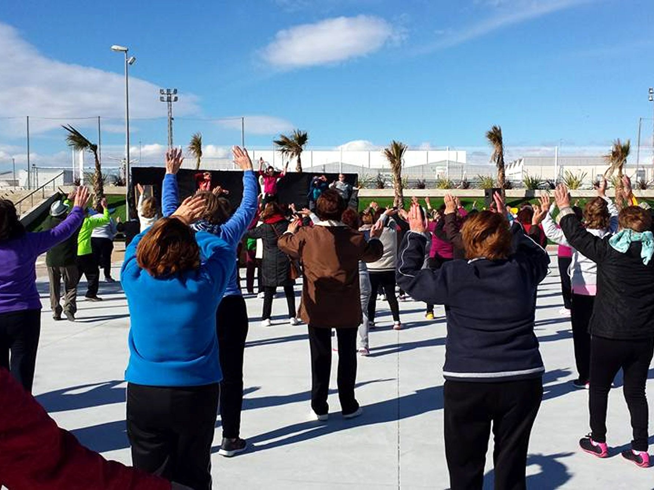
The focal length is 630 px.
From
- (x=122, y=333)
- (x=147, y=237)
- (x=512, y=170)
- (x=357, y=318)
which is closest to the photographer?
(x=147, y=237)

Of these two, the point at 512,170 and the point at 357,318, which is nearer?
the point at 357,318

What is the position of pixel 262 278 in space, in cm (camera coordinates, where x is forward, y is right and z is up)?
(922, -94, -49)

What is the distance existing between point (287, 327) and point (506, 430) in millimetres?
5701

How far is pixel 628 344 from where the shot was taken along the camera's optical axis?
3993 mm

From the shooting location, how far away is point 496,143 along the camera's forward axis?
98.4 ft

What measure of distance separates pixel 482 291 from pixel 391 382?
3.17 metres

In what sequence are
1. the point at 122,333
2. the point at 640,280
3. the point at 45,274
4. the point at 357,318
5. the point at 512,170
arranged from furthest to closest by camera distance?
the point at 512,170
the point at 45,274
the point at 122,333
the point at 357,318
the point at 640,280

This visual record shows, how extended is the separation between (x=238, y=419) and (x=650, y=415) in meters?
3.32

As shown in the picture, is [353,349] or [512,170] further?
[512,170]

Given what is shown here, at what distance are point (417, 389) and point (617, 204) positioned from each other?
13.4 feet

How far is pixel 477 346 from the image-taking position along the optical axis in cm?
301

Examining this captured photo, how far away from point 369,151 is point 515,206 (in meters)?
20.0

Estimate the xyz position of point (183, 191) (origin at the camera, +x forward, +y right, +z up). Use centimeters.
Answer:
(1679, -376, 140)

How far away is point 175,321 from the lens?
295 centimetres

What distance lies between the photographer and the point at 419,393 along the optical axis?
18.4 feet

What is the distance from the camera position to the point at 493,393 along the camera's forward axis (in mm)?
2998

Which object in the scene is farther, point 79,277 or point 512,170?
point 512,170

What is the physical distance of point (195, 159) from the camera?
42468mm

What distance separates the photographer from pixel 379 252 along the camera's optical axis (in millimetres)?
4985

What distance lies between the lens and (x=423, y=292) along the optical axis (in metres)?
3.12

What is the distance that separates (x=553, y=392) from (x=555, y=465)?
169cm

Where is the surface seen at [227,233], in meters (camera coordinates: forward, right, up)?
(3.69, -0.58, 0.06)
